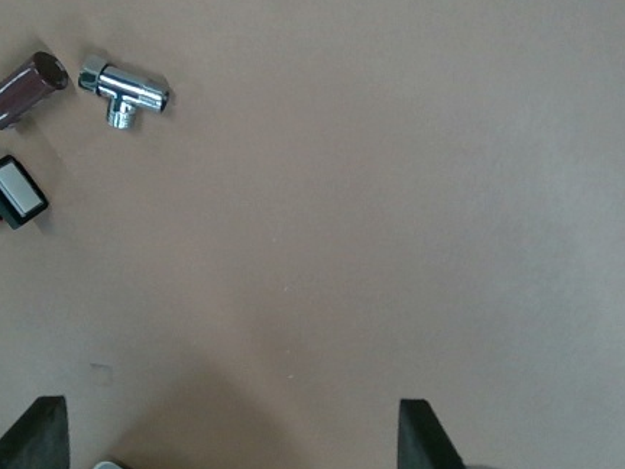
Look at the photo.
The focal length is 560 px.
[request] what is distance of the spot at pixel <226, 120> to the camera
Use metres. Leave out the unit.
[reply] 0.378
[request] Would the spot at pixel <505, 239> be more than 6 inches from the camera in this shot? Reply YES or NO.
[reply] YES.
